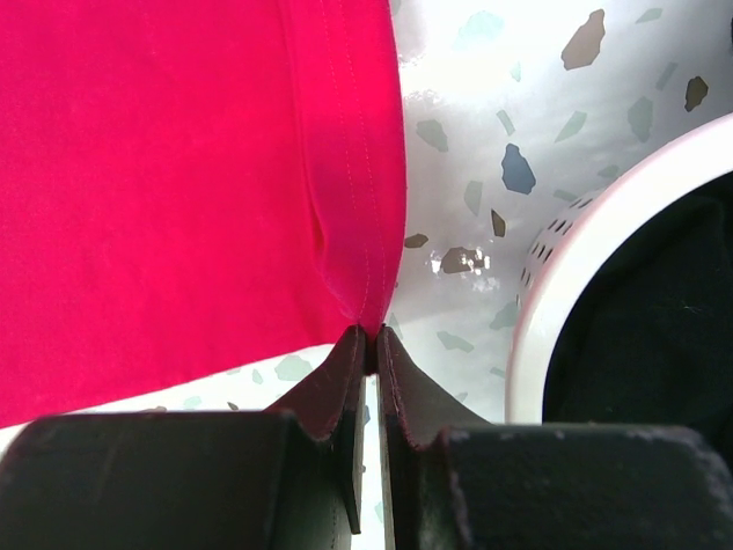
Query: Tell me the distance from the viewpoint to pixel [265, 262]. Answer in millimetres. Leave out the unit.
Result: 202
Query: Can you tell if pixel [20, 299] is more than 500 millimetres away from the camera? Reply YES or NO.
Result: NO.
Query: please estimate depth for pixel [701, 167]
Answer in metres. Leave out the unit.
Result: 0.102
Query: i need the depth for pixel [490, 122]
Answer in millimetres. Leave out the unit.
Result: 184
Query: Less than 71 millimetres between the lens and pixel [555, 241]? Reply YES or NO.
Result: NO.
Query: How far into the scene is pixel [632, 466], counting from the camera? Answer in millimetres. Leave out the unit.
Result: 31
